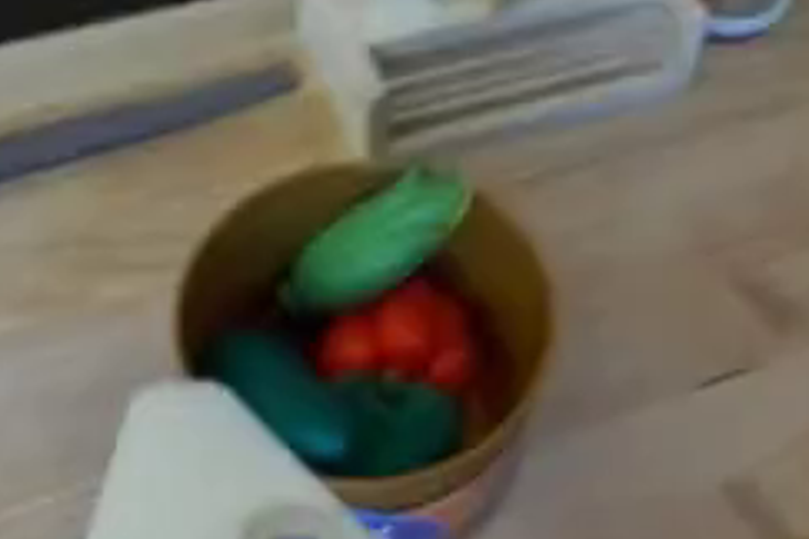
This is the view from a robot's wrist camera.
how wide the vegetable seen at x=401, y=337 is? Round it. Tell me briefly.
4 centimeters
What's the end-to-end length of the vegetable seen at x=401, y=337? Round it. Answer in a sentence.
It measures roughly 6 centimeters.
